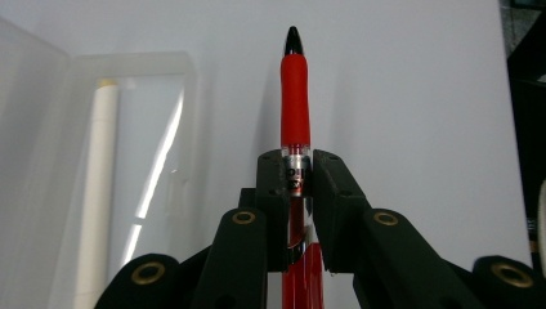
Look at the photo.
How far does the red pen at column 294, row 97 lie from the point of view of this shot?
[a] 1.0 inches
[b] 7.1 inches
[c] 3.7 inches
[d] 1.9 inches

[c]

Which of the surface at column 421, row 166 and the surface at column 309, row 59 is the camera farther from?
[a] the surface at column 421, row 166
[b] the surface at column 309, row 59

[b]

does the camera sit more than 3.6 inches from the surface at column 253, row 56
[a] No
[b] Yes

[b]

Depth reading at the surface at column 492, row 178?
[a] 1.7 inches
[b] 3.2 inches
[c] 5.9 inches
[d] 11.0 inches

[c]

How far does the surface at column 137, row 250 lie from the point of view of this shot?
[a] 3.3 inches
[b] 1.1 inches
[c] 1.9 inches
[d] 5.9 inches

[d]

Looking at this photo, what's the depth of the surface at column 92, row 126?
[a] 4.1 inches
[b] 9.7 inches
[c] 14.9 inches
[d] 6.3 inches

[d]

What is the distance between the camera and the surface at column 74, row 155?
[a] 1.7 inches
[b] 4.2 inches
[c] 2.6 inches
[d] 6.6 inches

[d]

